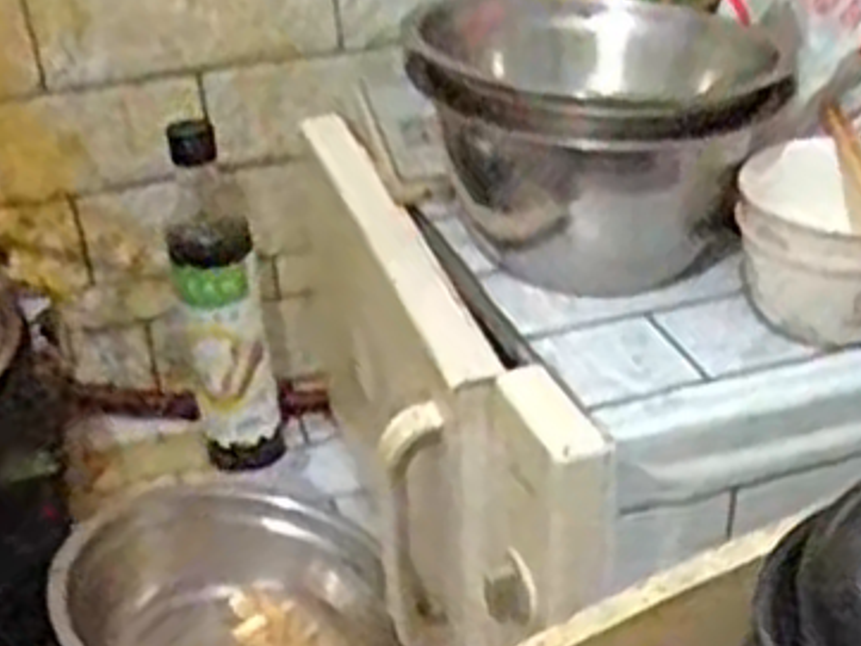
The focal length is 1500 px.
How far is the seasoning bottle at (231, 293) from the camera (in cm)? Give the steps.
Endpoints: (189, 118), (249, 470)
Actual size ≈ 25.1 cm
Size in the image = √((249 - 189)² + (470 - 118)²) = 357 px
Distance from the camera = focal length × actual size / size in the image = 1500 × 25.1 / 357 = 105.5 cm
